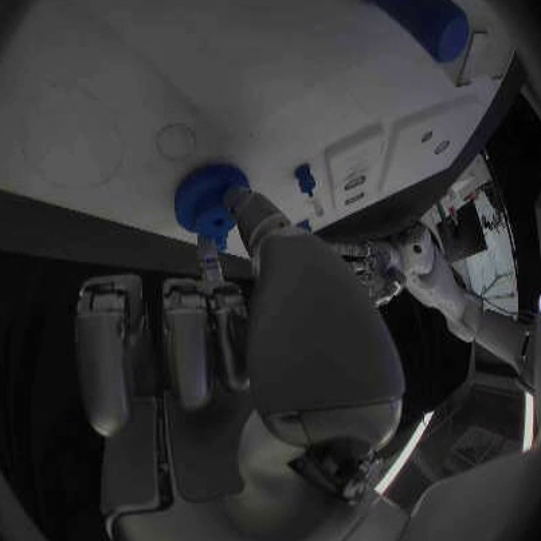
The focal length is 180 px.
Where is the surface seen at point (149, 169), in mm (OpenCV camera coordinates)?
(-75, -50, 90)

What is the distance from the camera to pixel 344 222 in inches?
12.52

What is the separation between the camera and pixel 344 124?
0.107 metres

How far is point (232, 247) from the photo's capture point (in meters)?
0.262

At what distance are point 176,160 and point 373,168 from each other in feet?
0.585

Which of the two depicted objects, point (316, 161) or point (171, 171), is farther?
point (316, 161)

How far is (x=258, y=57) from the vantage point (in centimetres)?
5.0

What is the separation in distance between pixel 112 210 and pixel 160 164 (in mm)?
55

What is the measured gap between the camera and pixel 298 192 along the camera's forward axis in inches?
7.00

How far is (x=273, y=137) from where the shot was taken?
0.346 feet

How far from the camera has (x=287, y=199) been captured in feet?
0.602

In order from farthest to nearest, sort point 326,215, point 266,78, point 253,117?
1. point 326,215
2. point 253,117
3. point 266,78

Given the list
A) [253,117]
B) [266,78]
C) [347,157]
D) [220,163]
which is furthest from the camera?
[347,157]

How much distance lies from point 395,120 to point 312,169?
0.082 m

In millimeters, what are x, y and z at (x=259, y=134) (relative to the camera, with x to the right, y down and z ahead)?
(-6, -67, 100)

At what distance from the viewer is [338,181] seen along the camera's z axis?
0.164m

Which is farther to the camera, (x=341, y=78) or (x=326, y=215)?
(x=326, y=215)

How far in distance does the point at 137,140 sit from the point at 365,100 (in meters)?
0.140

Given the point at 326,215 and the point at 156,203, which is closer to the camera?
the point at 156,203

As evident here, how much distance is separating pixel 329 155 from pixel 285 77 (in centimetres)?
7.9

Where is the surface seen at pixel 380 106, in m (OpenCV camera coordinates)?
(0.081, -0.091, 0.096)

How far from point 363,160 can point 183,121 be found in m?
0.146

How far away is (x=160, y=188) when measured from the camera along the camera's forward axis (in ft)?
0.355
